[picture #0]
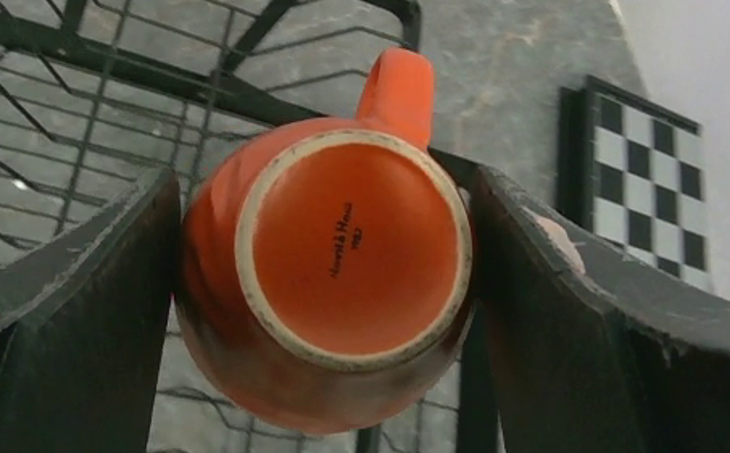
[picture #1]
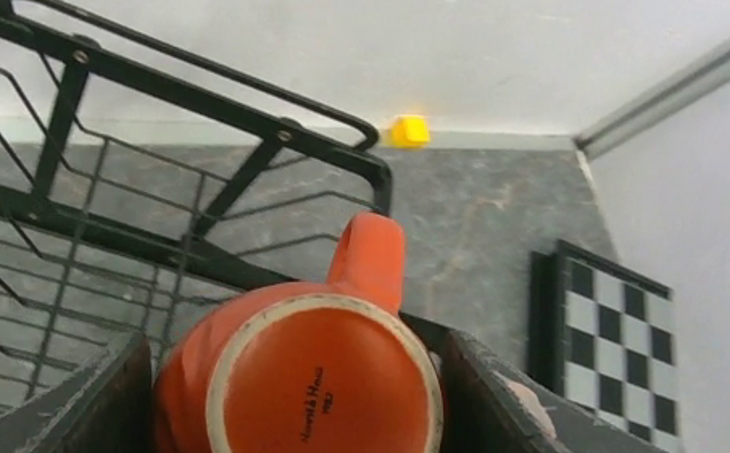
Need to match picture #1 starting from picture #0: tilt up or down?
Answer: Up.
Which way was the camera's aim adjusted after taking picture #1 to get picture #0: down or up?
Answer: Down.
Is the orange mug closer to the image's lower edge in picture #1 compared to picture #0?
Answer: Yes.
